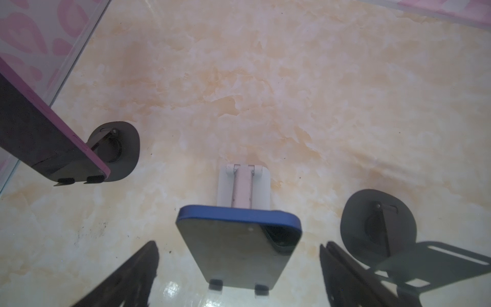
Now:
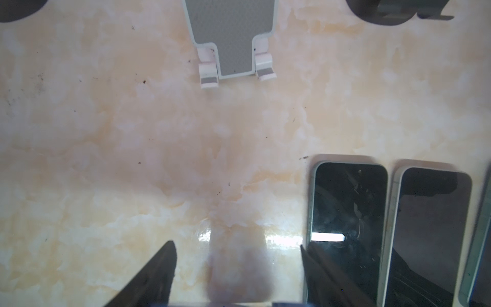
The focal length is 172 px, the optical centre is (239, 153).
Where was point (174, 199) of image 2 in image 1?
out of view
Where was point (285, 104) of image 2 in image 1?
out of view
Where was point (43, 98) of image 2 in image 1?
[100, 240]
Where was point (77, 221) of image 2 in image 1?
out of view
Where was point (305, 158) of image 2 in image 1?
out of view
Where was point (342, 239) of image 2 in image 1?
out of view
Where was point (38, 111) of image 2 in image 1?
[94, 249]
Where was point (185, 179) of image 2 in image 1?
out of view
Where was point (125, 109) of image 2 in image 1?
hidden
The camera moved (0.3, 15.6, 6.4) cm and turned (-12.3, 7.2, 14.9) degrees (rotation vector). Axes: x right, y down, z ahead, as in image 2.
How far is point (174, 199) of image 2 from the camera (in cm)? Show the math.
Same point in image 1: out of view, so can't triangulate
Depth ≈ 16.9 cm
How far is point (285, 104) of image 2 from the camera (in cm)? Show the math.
Same point in image 1: out of view, so can't triangulate
Depth ≈ 17.0 cm
